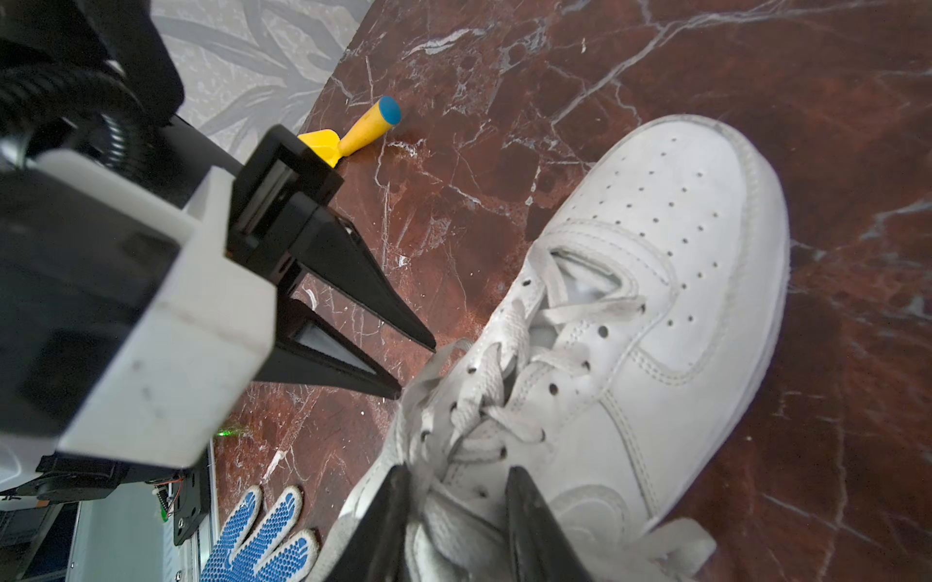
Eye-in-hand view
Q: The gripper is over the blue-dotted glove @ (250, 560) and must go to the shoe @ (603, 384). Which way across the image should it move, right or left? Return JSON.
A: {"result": "right"}
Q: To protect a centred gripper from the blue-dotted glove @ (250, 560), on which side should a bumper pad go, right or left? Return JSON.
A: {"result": "left"}
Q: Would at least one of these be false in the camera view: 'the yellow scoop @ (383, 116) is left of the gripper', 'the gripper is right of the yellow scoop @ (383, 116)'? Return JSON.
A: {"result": "no"}
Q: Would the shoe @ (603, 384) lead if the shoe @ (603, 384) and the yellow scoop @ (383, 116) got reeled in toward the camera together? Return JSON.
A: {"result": "yes"}
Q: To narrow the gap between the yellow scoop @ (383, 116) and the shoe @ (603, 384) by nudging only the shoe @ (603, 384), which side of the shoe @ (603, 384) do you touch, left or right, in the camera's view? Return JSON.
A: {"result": "right"}
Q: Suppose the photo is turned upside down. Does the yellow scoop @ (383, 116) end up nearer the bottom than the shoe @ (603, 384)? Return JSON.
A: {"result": "yes"}
